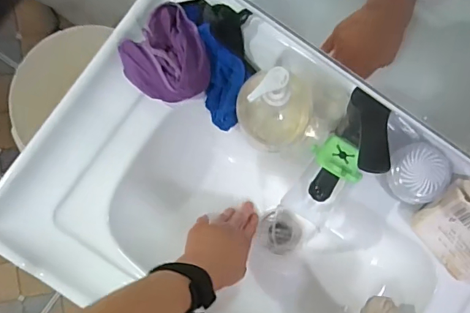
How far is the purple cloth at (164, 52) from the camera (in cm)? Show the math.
Edge pixels: (149, 18), (205, 91)
Physical size: about 10.6 cm
Size in the image = sqrt((205 - 149)^2 + (91 - 18)^2) = 92 px
Focal length: about 450 px
Distance from the camera = focal length * physical size / size in the image = 450 * 10.6 / 92 = 51.8 cm
